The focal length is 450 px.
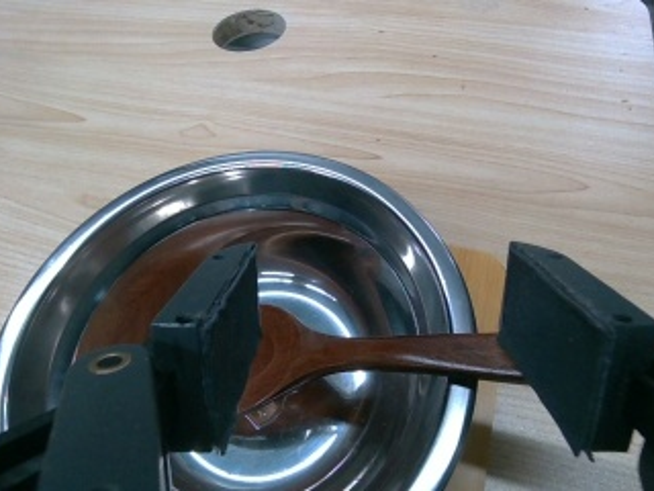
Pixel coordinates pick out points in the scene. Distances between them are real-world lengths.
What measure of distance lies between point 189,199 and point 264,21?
19.9 cm

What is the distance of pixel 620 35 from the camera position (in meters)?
0.258

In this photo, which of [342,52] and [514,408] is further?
[342,52]

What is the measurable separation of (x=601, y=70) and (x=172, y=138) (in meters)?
0.243

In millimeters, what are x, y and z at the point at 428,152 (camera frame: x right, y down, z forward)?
(51, -47, 222)

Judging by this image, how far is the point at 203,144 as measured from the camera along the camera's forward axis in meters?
0.242

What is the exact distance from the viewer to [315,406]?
0.154m

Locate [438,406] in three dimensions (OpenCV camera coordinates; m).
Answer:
(0.028, 0.041, 0.111)

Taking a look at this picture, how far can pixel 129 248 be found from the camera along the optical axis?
0.159 metres

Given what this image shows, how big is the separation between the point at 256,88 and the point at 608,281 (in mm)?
208

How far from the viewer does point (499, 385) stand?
0.157m

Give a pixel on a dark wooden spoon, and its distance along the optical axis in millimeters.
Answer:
(372, 354), 107 millimeters

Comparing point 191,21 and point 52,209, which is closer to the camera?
point 52,209

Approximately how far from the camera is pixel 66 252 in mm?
146

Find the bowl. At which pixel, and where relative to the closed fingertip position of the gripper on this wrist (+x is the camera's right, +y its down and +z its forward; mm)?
(117, 219), offset (-85, -15, 42)

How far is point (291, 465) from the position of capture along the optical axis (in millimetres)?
147

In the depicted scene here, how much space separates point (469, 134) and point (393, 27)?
0.106m

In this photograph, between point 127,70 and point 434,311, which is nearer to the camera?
point 434,311

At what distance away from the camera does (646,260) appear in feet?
0.581
